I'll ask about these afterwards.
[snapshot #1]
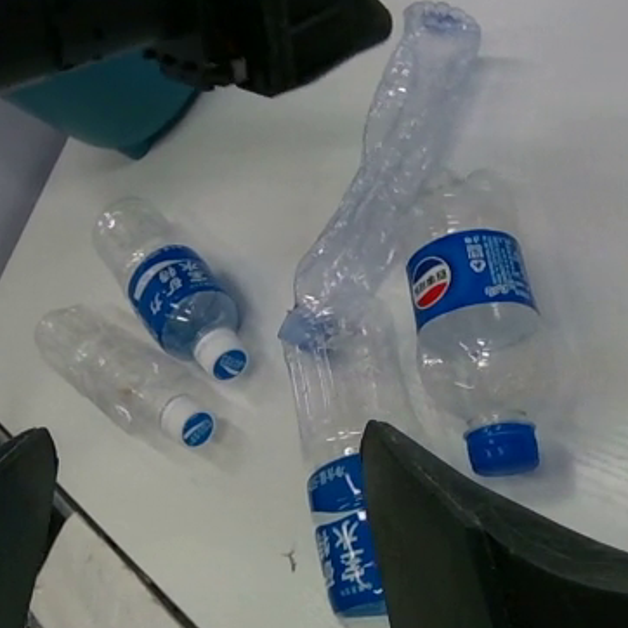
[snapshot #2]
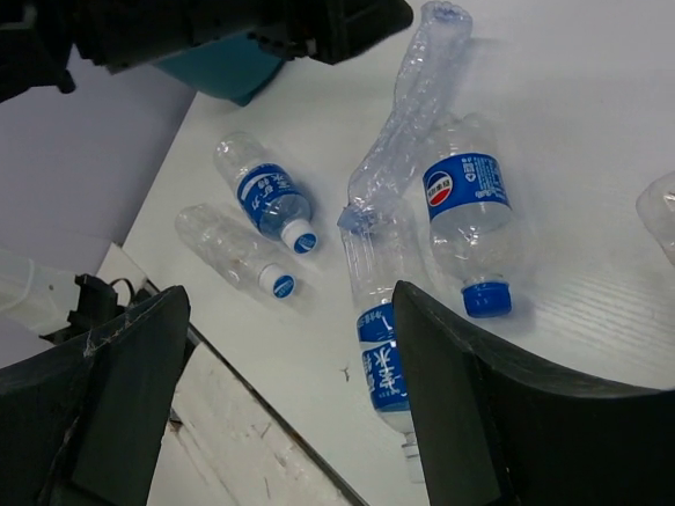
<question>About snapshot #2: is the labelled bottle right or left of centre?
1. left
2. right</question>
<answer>2. right</answer>
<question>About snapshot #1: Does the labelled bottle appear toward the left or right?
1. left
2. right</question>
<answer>2. right</answer>
